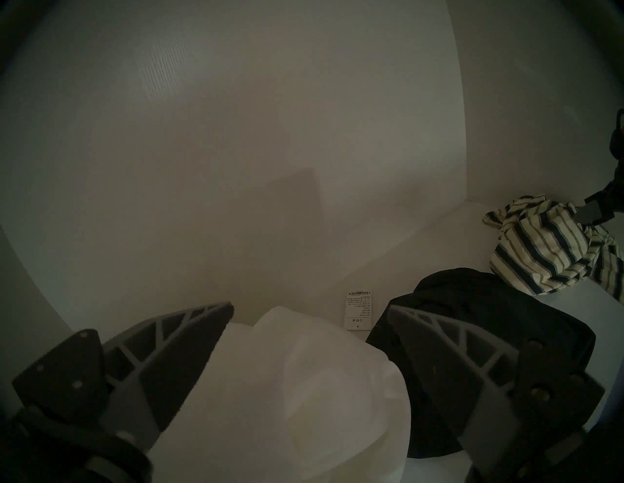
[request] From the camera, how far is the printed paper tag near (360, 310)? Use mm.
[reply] 455
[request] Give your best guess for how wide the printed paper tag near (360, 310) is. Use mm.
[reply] 52
